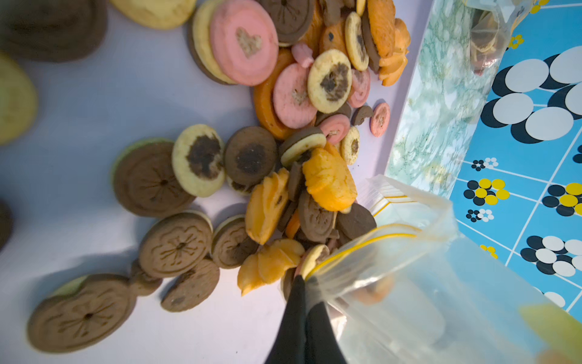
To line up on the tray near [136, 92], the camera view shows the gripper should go up.
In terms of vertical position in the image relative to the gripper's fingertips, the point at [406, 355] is further down.
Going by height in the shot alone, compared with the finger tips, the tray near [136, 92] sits higher.
